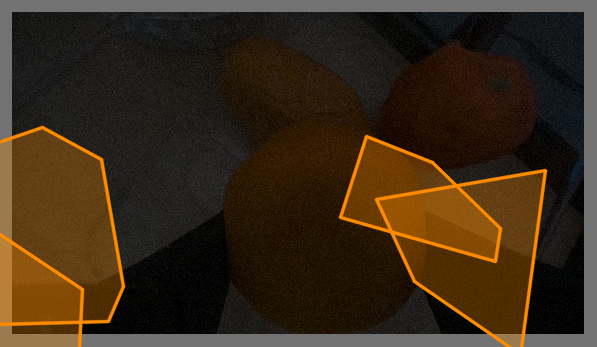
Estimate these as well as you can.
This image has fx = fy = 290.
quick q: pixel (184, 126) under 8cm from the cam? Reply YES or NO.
NO

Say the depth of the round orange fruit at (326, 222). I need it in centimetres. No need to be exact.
8cm, roughly.

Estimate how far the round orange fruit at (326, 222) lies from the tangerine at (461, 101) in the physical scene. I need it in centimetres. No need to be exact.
About 9cm, straight-line.

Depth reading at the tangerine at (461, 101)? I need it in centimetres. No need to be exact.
13cm or so.

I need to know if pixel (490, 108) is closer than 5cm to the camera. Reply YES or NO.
NO

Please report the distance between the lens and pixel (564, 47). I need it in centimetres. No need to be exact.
About 23cm from the camera.

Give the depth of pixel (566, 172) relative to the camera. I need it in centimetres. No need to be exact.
It's 21cm away.

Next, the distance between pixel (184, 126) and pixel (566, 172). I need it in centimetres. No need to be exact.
I get 27cm.

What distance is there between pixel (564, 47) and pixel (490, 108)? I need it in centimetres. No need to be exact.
That's roughly 17cm.

